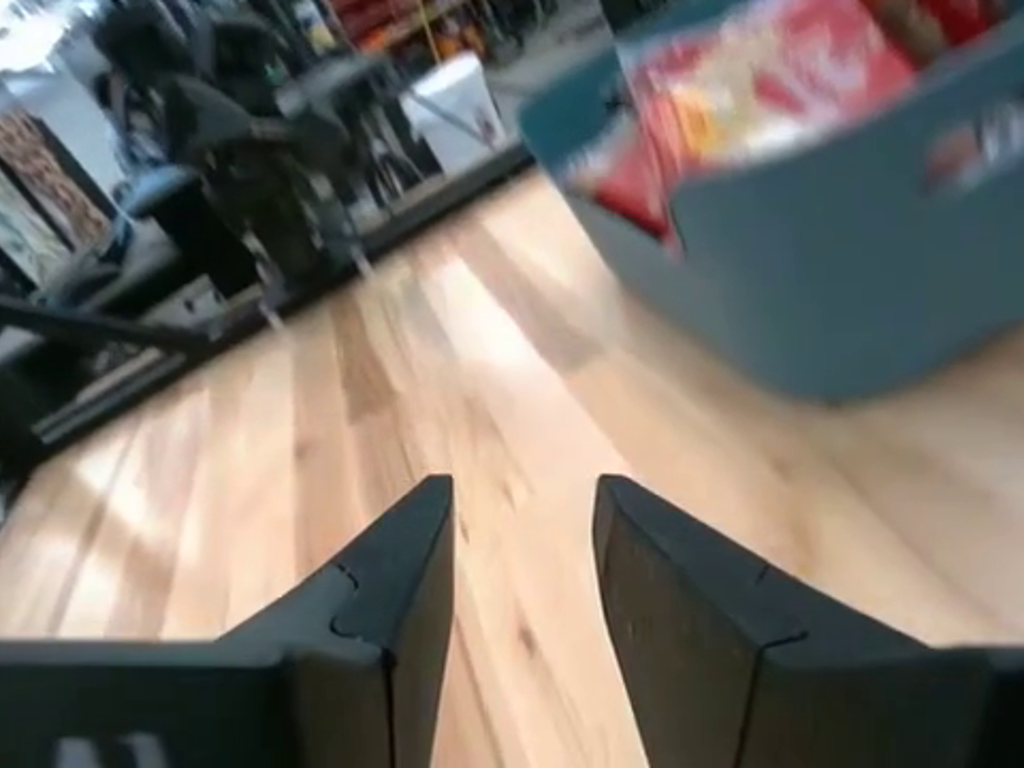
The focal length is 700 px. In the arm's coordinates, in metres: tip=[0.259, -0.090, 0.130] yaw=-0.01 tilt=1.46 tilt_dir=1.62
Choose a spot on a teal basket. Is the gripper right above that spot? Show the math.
Teal basket: at (852, 274)
Where the gripper would land: below the image
Offset right in the image ≈ 0.101 m
Offset up in the image ≈ 0.122 m
Image right, in the arm's axes = (cos(yaw), sin(yaw)) = (cos(-0.01), sin(-0.01)) = (1.000, -0.010)
Image up, in the arm's axes = (-sin(yaw), cos(yaw)) = (0.010, 1.000)
Move = offset right * image right + offset up * image up = 0.101 * (1.000, -0.010) + 0.122 * (0.010, 1.000) = (0.102, 0.121) m
Target = tip + move = (0.259, -0.090) + (0.102, 0.121) = (0.361, 0.031) m
Distance to move = sqrt(0.102^2 + 0.121^2) = 0.158 m
Lined up (within 0.02 m)? 0.158 >= 0.02, so no
